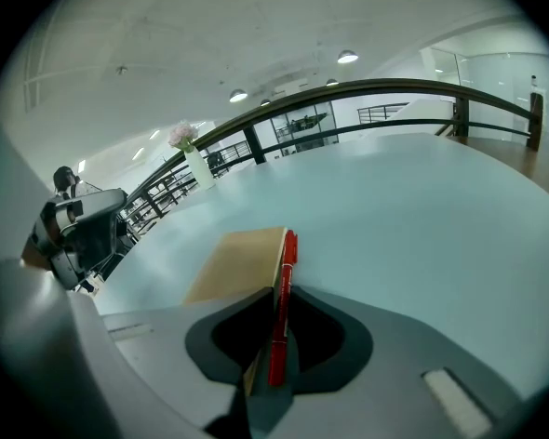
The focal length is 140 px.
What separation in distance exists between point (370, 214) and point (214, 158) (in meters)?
5.710

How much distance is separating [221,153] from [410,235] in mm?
6181

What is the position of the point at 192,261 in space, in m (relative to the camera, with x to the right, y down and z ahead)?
(-0.136, 0.069, 0.210)

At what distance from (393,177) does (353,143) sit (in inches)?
14.35

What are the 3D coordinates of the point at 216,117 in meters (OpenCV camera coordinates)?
(-2.148, -3.690, 4.289)

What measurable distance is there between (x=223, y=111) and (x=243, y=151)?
1.973 meters

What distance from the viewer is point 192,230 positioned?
312 millimetres

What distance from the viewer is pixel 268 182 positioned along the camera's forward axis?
1.263 ft

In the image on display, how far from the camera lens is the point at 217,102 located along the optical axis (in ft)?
13.083

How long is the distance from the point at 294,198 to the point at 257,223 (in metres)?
0.084

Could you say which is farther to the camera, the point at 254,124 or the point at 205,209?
the point at 254,124

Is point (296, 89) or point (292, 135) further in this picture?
point (292, 135)

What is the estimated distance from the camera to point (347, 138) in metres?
6.046

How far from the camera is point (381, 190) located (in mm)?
183

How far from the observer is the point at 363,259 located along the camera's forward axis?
0.373ft

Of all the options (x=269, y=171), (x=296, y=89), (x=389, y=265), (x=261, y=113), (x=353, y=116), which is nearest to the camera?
(x=389, y=265)

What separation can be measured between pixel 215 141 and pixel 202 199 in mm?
509

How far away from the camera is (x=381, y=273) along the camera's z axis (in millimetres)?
96

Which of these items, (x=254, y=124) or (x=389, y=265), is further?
(x=254, y=124)

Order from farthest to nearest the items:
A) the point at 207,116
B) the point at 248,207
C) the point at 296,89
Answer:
the point at 296,89 → the point at 207,116 → the point at 248,207

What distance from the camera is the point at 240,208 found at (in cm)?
30.8

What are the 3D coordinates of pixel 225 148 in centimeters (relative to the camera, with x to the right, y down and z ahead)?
(-197.1, -283.8, 515.5)

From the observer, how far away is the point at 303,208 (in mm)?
218
